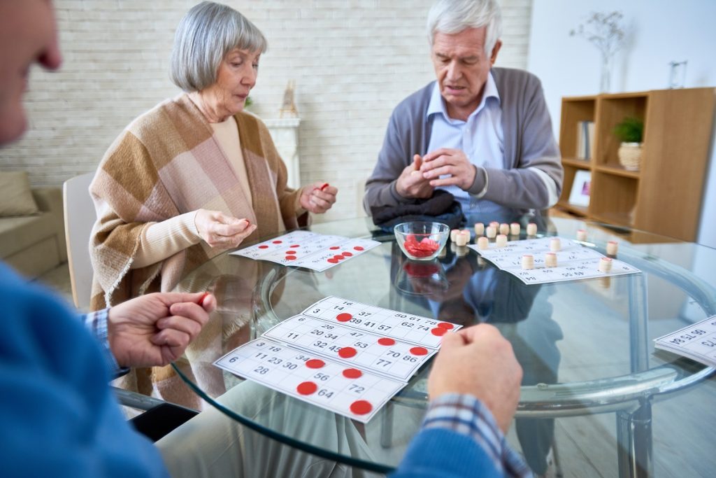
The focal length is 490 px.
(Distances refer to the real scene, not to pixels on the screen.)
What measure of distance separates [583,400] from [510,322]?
0.24 m

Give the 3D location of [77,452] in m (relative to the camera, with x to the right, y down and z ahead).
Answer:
(-0.18, 0.14, 0.32)

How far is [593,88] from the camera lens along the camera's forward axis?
332cm

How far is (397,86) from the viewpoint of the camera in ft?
14.6

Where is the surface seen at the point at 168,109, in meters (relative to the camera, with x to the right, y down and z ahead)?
(-0.58, -0.39, 1.49)

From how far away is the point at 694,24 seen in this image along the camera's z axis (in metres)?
2.38

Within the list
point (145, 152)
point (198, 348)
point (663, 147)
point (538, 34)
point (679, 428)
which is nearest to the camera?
point (198, 348)

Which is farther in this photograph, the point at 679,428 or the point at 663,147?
the point at 663,147

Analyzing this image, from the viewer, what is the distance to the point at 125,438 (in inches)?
14.6

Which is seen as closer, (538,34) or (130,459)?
(130,459)

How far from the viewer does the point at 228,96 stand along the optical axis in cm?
150

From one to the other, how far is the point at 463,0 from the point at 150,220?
121cm

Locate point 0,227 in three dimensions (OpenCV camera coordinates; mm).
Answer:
(-2524, -84, 3463)

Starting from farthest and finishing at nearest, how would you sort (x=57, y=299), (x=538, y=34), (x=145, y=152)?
(x=538, y=34) > (x=145, y=152) > (x=57, y=299)

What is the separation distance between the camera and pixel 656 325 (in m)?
0.90

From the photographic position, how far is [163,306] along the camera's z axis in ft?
2.60

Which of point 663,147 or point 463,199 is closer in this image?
point 463,199

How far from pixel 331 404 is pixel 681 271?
100 cm

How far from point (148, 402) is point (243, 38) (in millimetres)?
1020

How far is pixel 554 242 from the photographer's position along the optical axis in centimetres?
126

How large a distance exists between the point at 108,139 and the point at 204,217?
3.73 metres

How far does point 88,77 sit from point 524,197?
13.2 ft

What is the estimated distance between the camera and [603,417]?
1.63m
